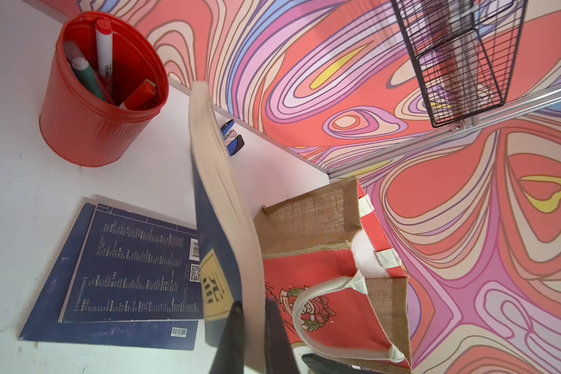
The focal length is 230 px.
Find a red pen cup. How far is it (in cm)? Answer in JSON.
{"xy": [89, 131], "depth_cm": 24.5}
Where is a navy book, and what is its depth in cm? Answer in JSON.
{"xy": [137, 281], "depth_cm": 31.4}
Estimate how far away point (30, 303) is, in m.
0.247
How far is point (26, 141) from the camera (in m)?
0.281
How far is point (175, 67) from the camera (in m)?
0.476
